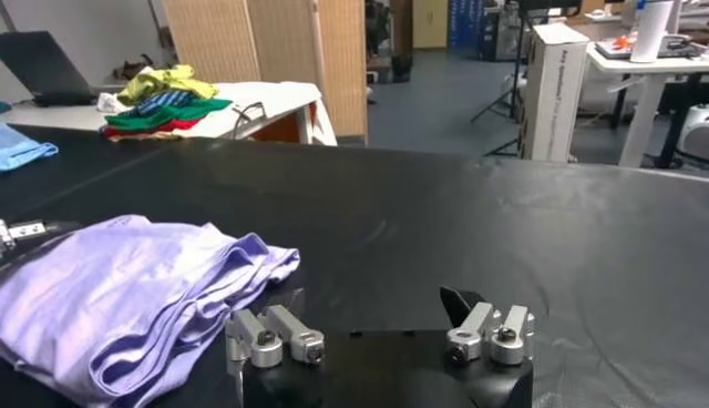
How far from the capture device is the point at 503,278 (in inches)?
14.09

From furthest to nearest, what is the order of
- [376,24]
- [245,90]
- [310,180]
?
1. [376,24]
2. [245,90]
3. [310,180]

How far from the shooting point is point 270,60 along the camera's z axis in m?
2.362

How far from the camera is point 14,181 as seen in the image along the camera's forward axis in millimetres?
724

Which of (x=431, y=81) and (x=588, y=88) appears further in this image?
(x=431, y=81)

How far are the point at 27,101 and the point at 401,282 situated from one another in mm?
1853

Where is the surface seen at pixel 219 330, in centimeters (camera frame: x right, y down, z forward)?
(-12.3, 11.0, 32.7)

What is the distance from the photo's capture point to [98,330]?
0.873ft

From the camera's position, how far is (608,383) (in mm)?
257

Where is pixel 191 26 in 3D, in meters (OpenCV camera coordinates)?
(-1.015, -1.120, 2.212)

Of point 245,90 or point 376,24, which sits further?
point 376,24

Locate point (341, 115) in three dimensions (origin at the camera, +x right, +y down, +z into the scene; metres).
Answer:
(-0.113, -0.707, 2.764)

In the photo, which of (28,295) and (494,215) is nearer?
(28,295)

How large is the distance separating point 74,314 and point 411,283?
0.939 feet

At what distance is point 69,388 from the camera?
243mm

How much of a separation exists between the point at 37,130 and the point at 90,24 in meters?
2.987

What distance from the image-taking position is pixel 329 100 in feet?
8.626

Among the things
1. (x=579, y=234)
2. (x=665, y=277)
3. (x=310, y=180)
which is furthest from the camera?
(x=310, y=180)

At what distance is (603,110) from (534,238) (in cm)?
330.2

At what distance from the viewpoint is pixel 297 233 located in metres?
0.464

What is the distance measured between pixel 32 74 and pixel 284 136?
926mm

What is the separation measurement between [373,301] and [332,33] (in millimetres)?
2381

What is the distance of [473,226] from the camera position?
0.440 m
